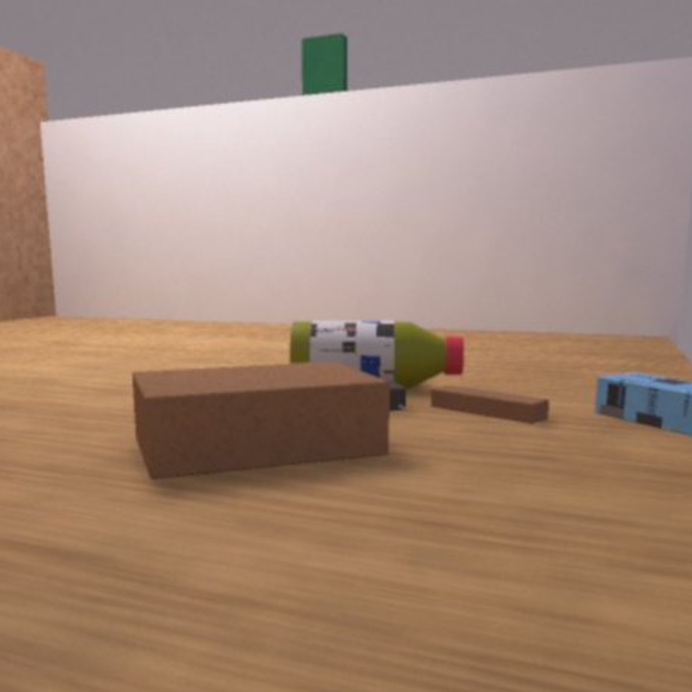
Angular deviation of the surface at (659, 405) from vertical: 0 deg
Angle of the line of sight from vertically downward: 83 deg
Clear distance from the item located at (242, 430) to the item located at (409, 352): 9.2 cm
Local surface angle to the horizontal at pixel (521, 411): 89 deg
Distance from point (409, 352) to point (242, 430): 21.3 cm
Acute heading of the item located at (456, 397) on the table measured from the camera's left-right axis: 42 deg
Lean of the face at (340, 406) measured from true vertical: 0 deg
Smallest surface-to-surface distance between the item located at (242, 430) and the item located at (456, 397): 7.9 cm
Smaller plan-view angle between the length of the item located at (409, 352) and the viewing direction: 87 deg
